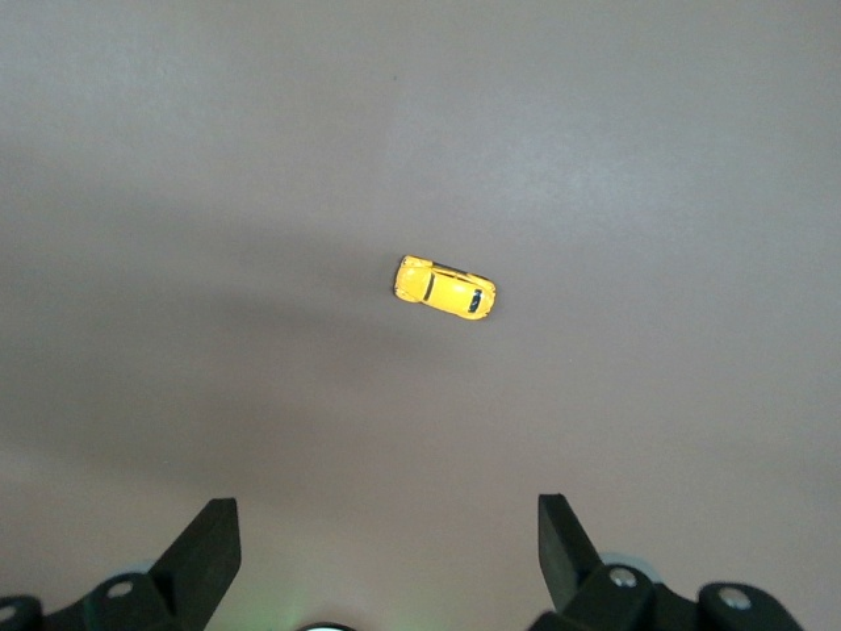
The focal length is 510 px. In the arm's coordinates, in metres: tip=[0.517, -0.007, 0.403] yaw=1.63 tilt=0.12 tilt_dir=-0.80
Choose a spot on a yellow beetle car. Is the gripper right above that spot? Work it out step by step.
Yellow beetle car: at (456, 292)
Spot straight below the gripper: (442, 306)
Gap right in the image ≈ 0.015 m
Gap up in the image ≈ 0.015 m
Image right, in the arm's axes = (cos(yaw), sin(yaw)) = (cos(1.63), sin(1.63)) = (-0.059, 0.998)
Image up, in the arm's axes = (-sin(yaw), cos(yaw)) = (-0.998, -0.059)
Move = gap right · image right + gap up · image up = 0.015 · (-0.059, 0.998) + 0.015 · (-0.998, -0.059) = (-0.016, 0.014) m
Goal = tip + move = (0.517, -0.007) + (-0.016, 0.014) = (0.501, 0.007) m
Distance to move = √((-0.016)² + 0.014²) = 0.021 m
Lined up (within 0.02 m)? 0.021 ≥ 0.02, so no
